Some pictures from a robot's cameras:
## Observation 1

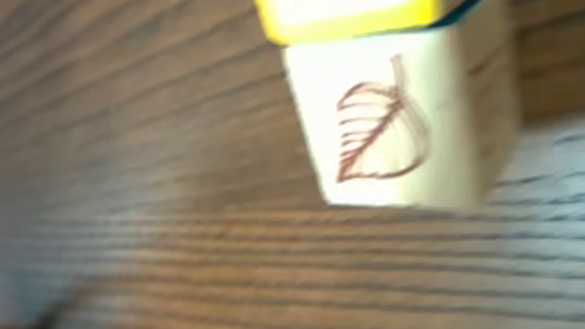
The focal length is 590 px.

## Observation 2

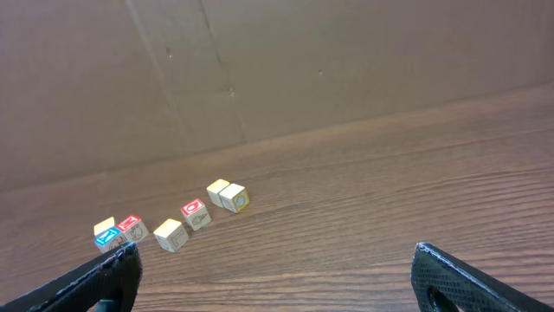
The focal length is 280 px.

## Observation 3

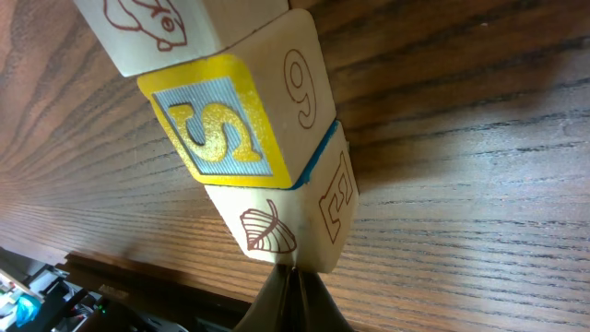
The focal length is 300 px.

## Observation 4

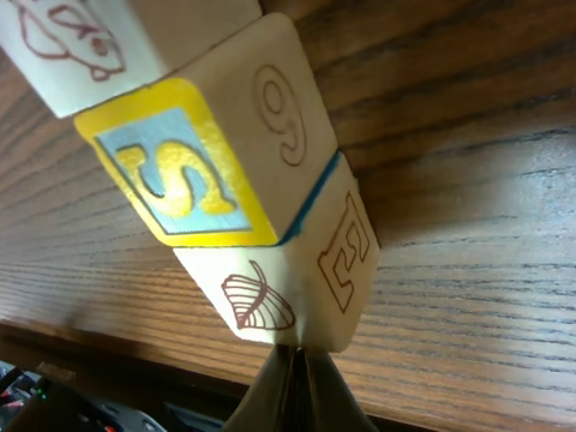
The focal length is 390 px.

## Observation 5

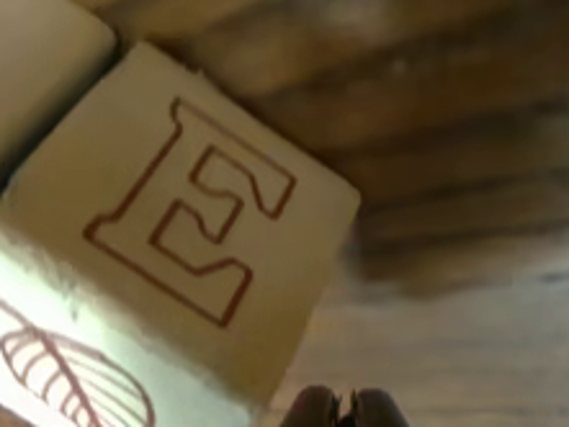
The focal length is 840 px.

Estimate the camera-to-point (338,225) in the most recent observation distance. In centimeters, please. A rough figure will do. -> 9 centimetres
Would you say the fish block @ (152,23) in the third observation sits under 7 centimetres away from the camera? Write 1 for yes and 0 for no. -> 1
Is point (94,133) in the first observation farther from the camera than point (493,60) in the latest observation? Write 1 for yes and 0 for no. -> 1
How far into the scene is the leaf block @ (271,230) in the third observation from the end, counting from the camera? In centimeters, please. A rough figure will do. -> 8 centimetres
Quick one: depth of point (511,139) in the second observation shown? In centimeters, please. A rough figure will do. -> 41 centimetres
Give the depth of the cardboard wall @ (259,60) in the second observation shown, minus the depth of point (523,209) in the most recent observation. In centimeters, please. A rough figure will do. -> 48 centimetres
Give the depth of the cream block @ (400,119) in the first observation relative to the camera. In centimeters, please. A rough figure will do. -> 9 centimetres
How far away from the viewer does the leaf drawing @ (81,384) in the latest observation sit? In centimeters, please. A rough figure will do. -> 8 centimetres
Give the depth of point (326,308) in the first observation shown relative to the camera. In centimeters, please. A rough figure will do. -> 17 centimetres
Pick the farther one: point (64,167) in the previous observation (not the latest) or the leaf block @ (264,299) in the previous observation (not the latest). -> point (64,167) in the previous observation (not the latest)
